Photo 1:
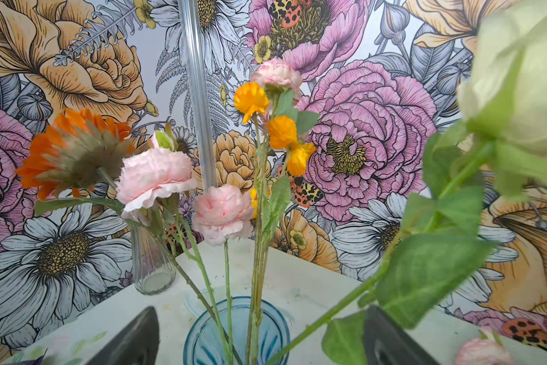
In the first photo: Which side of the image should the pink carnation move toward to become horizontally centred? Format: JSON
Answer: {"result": "right"}
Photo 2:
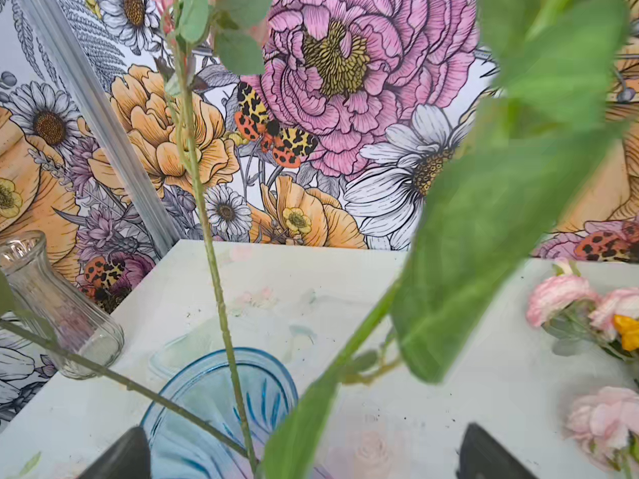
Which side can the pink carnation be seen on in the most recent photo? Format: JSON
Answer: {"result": "right"}
